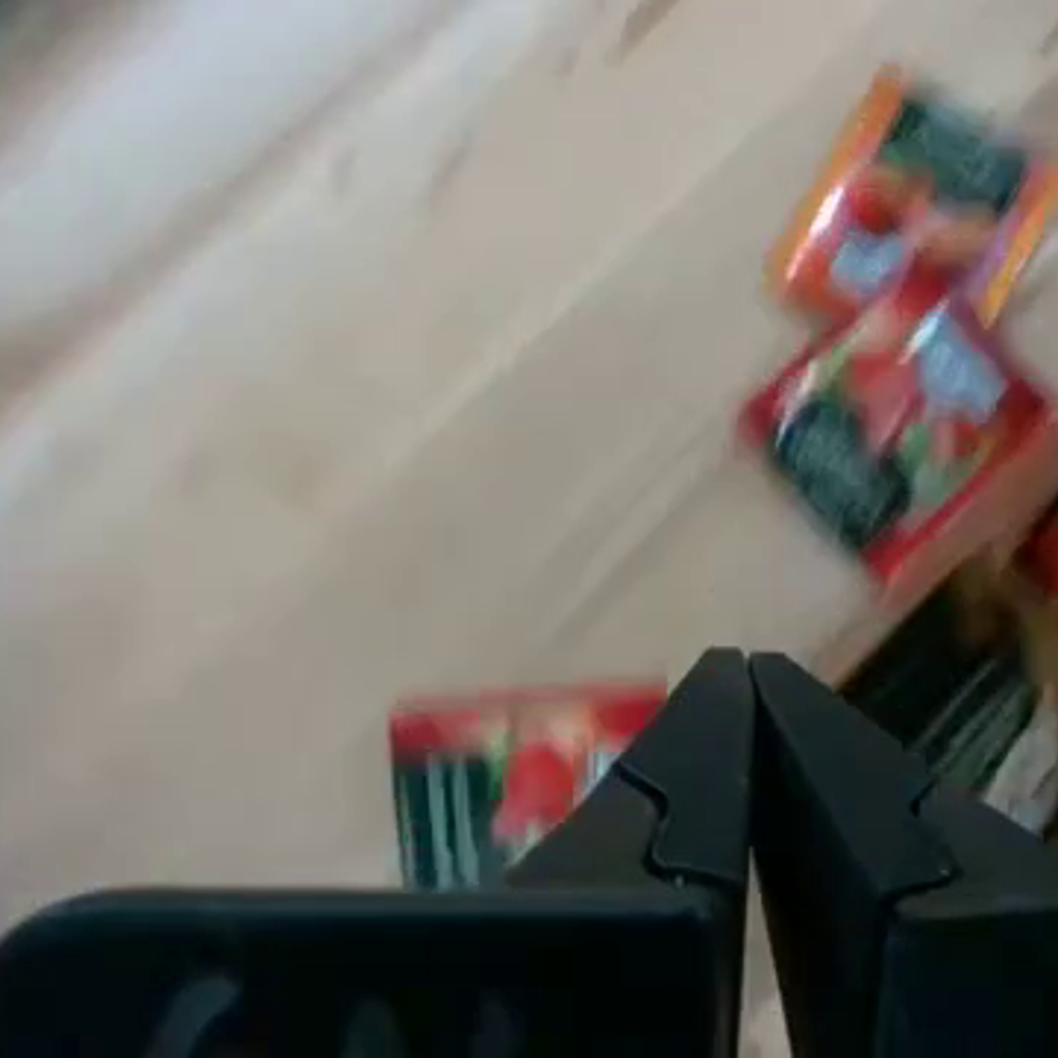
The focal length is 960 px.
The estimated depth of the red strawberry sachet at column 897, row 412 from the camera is 272 millimeters.
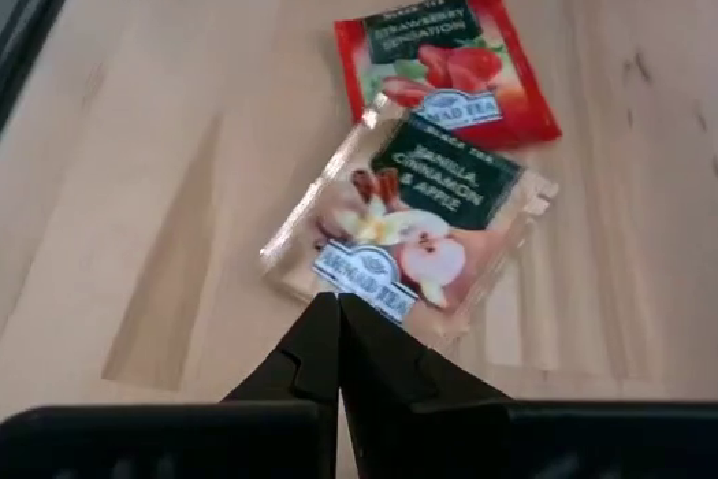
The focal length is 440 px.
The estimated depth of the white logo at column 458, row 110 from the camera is 156 millimeters.
